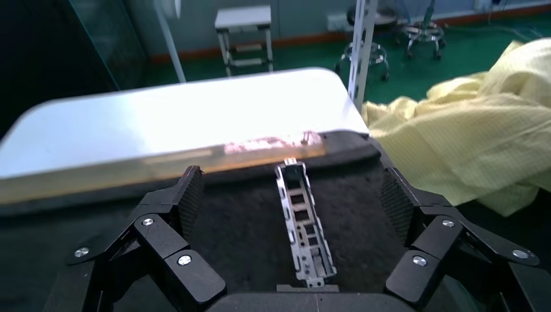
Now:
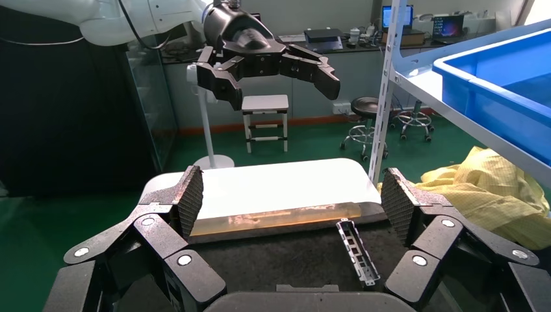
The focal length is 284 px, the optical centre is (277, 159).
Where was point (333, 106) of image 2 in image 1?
[328, 21]
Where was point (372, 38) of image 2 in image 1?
out of view
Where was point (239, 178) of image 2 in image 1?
[156, 103]
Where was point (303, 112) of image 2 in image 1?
[291, 29]
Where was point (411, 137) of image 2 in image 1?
[418, 55]
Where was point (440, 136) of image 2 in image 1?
[452, 52]
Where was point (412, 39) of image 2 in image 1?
out of view
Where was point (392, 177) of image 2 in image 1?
on the gripper
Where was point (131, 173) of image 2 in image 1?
hidden
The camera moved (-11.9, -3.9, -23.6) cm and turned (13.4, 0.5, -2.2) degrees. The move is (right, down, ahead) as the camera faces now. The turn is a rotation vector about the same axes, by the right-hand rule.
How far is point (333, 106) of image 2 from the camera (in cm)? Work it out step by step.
In image 1: (328, 21)
Lens distortion: small
With the camera's turn undone = (328, 21) rotated by (-13.4, -0.5, 2.2) degrees = (325, 98)
Disparity in x = 325 − 333 = -8 px, too small to triangulate
Depth by eye ≈ 270.4 cm
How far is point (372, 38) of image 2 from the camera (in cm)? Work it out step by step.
In image 1: out of view, so can't triangulate
Depth by eye ≈ 268.0 cm
